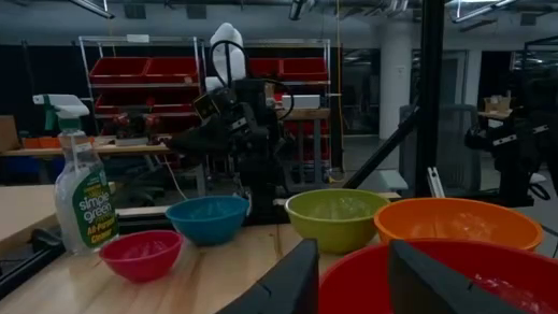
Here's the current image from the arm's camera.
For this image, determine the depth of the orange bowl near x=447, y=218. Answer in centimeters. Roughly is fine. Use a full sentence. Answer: From the lens, the orange bowl near x=447, y=218 is about 53 centimeters away.
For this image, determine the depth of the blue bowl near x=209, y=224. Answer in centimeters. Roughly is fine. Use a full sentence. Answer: From the lens, the blue bowl near x=209, y=224 is about 61 centimeters away.
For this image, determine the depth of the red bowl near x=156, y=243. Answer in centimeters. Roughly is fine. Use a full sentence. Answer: From the lens, the red bowl near x=156, y=243 is about 58 centimeters away.
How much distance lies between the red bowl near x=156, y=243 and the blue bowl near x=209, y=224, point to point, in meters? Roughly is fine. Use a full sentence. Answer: The real-world distance between the red bowl near x=156, y=243 and the blue bowl near x=209, y=224 is approximately 0.09 meters.
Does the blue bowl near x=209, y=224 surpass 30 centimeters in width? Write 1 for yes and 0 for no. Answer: 0
